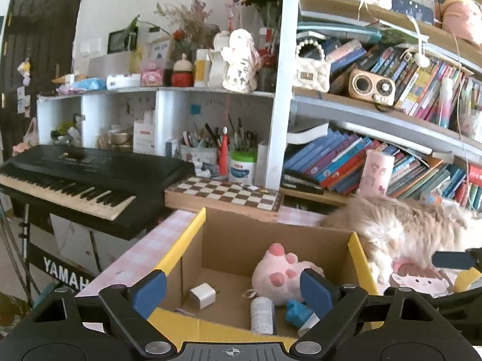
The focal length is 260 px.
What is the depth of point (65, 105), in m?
1.055
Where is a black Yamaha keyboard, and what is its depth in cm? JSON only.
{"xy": [89, 180], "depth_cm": 67.6}
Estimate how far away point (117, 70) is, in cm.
92.6
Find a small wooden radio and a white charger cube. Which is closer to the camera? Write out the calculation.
Small wooden radio: pixel (372, 86), depth ≈ 54.0 cm
White charger cube: pixel (203, 295), depth ≈ 33.6 cm
Compare the depths: 33.6 < 54.0
Closer to the camera: white charger cube
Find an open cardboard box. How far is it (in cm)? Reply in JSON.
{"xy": [219, 235], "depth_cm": 39.6}
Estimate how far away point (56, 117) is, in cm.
104.0
